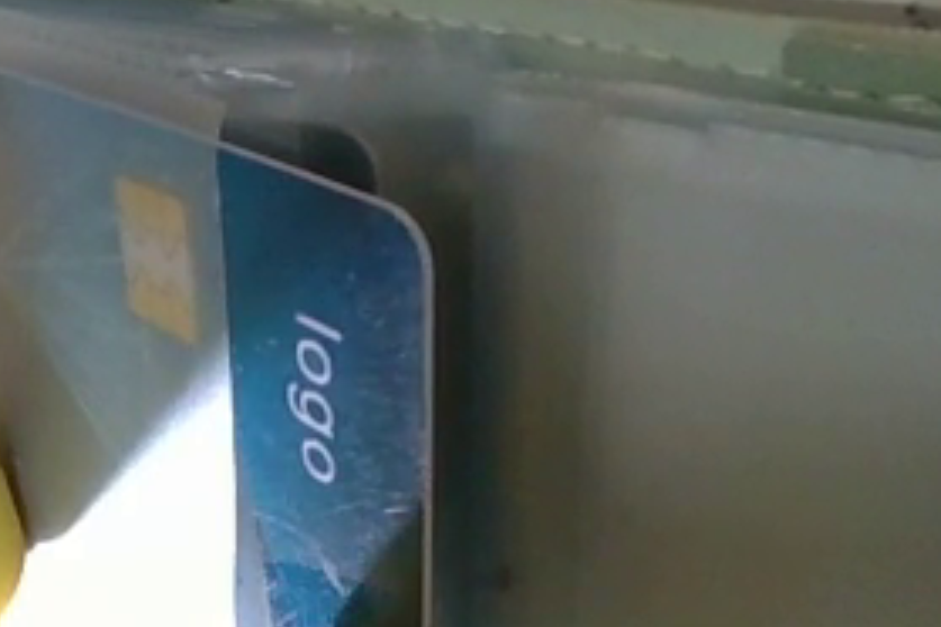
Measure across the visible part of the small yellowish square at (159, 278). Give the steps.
Real size ≈ 1.1 cm
Endpoints: (149, 187), (165, 331)
Apparent size = √((165 - 149)² + (331 - 187)²) = 145 px
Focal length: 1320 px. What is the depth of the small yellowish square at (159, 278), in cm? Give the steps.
Depth = focal length · real size / apparent size = 1320 · 1.1 / 145 = 10.0 cm
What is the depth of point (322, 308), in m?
0.08
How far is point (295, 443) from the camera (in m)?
0.09
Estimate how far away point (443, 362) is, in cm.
9.0
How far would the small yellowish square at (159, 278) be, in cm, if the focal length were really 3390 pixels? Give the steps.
Depth = focal length · real size / apparent size = 3390 · 1.1 / 145 = 25.7 cm
